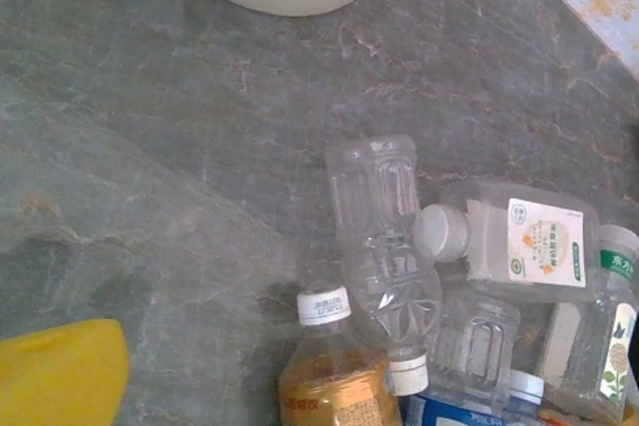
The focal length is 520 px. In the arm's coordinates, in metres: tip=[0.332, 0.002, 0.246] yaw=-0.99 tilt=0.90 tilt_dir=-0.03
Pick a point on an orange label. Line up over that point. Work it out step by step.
Orange label: pixel (345, 416)
Going straight down, the gripper lands at: (134, 291)
Error right in the image ≈ 0.097 m
Error up in the image ≈ -0.064 m
Image right, in the arm's axes = (cos(yaw), sin(yaw)) = (cos(-0.99), sin(-0.99)) = (0.549, -0.836)
Image up, in the arm's axes = (-sin(yaw), cos(yaw)) = (0.836, 0.549)
Move = error right · image right + error up · image up = 0.097 · (0.549, -0.836) + (-0.064) · (0.836, 0.549) = (0.000, -0.116) m
New position = tip + move = (0.332, 0.002) + (0.000, -0.116) = (0.332, -0.114) m
Length of the move = √(0.000² + (-0.116)²) = 0.116 m
Already lined up (within 0.02 m)? 0.116 ≥ 0.02, so no
